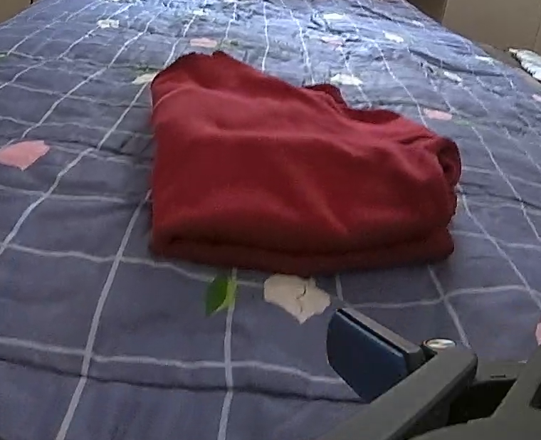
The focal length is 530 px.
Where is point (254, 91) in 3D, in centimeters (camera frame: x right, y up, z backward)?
(-1.3, 11.6, -47.3)

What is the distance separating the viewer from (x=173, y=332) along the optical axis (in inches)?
10.25

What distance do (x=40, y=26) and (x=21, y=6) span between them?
1394 millimetres

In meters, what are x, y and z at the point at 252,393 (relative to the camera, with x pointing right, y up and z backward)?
(-0.006, -0.081, -0.240)

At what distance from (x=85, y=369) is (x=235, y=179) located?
154 mm

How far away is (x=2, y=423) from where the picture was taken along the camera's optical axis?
191 millimetres

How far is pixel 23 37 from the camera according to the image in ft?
2.101

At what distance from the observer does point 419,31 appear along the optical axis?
1.189m

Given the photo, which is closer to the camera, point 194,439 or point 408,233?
point 194,439

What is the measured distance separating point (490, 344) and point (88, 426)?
0.223 meters

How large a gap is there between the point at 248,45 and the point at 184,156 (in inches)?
19.79

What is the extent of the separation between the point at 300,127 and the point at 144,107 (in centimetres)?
18.2

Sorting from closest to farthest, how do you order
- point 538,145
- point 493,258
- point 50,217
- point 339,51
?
1. point 50,217
2. point 493,258
3. point 538,145
4. point 339,51

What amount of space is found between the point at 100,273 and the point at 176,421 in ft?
0.342

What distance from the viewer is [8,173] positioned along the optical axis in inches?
13.88

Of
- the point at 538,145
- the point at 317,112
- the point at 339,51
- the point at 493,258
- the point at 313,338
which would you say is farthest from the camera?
the point at 339,51

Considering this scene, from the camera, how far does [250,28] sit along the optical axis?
0.942 meters

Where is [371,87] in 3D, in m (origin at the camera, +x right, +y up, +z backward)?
(0.144, 0.177, -0.706)

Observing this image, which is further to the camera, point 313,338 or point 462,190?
point 462,190

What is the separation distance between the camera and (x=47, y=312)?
0.821 ft

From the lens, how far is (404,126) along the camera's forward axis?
46.5cm

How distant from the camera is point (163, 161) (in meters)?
0.348

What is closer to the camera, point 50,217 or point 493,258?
point 50,217
